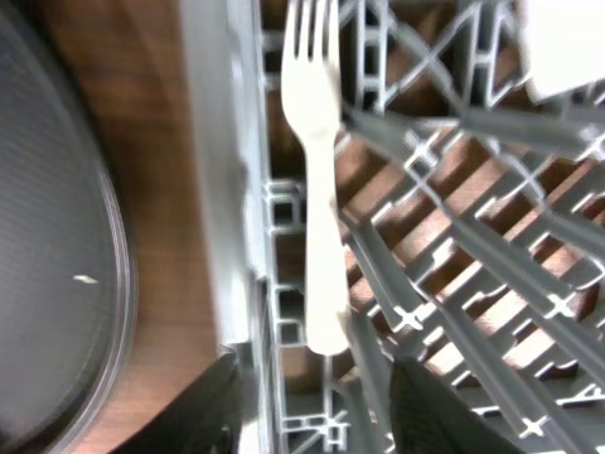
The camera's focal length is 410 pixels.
Where is the fork left-right relative to the gripper fingers, and how far? A rough figure will do. Tell me briefly.
=> Maybe 3 mm to the left.
Please estimate how far the fork lies ahead of the gripper tips along its pointing axis. A rough figure will do. Tell me briefly.
=> 102 mm more.
